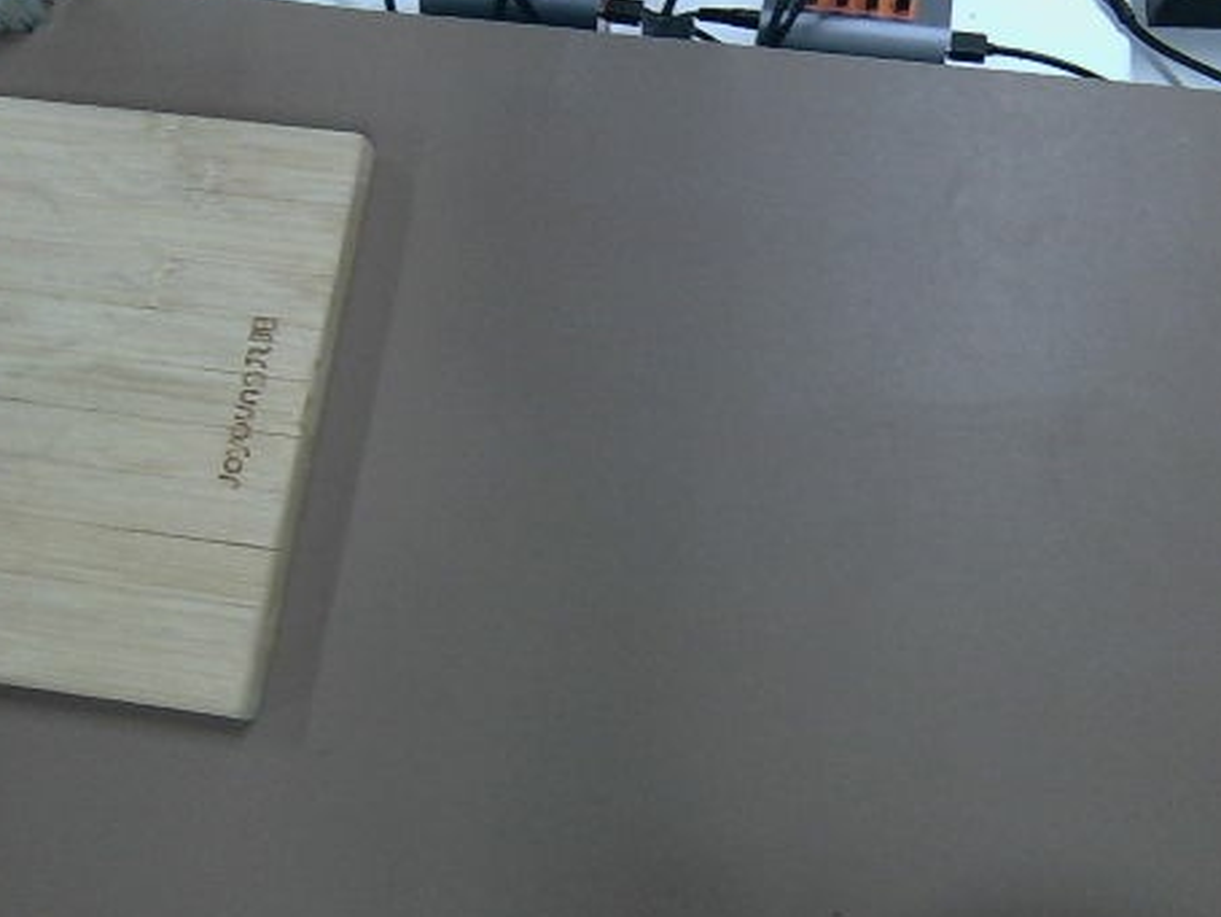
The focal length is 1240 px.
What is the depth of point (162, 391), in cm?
49.1
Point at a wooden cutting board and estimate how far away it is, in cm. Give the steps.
Pixel: (82, 412)
Opposite edges: (41, 687), (106, 110)
Apparent size = √((106 - 41)² + (687 - 110)²) = 581 px
True size ≈ 23.9 cm
Depth = focal length · true size / apparent size = 1240 · 23.9 / 581 = 51.0 cm
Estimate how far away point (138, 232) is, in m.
0.51
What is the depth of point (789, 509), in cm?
48.3
